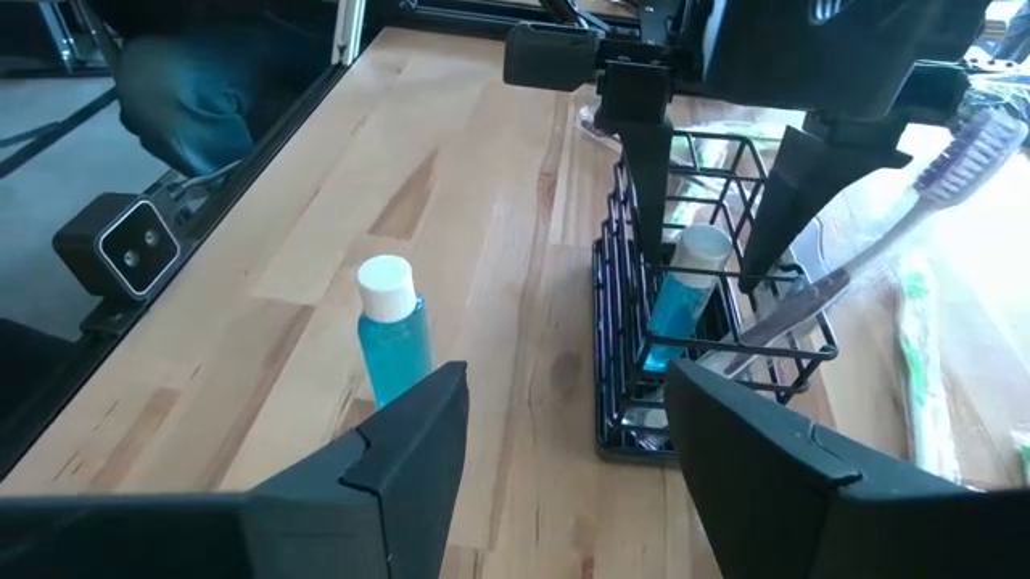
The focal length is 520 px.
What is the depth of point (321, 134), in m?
0.44
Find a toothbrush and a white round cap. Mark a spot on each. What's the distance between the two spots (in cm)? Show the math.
Toothbrush: at (988, 142), depth ≈ 16.6 cm
White round cap: at (383, 272), depth ≈ 21.6 cm
Offset across the image ≈ 21.2 cm
Depth offset = 21.6 - 16.6 = 5.0 cm
Straight-line distance = sqrt(offset across the image^2 + depth offset^2) = sqrt(21.2^2 + 5.0^2) = 21.8 cm
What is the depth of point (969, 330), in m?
0.34
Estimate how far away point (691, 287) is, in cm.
23.1
